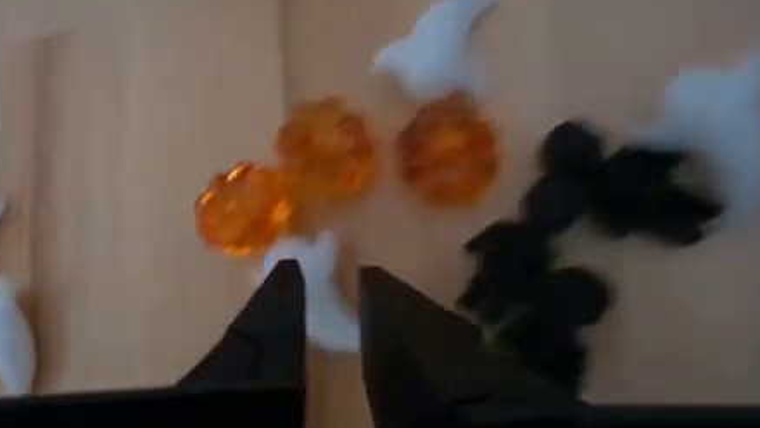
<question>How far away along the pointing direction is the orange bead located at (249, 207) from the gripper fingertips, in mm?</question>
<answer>26 mm.</answer>
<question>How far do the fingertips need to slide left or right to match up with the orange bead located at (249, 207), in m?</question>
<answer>0.024 m left.</answer>
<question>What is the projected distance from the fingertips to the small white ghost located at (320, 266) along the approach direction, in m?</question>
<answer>0.019 m.</answer>
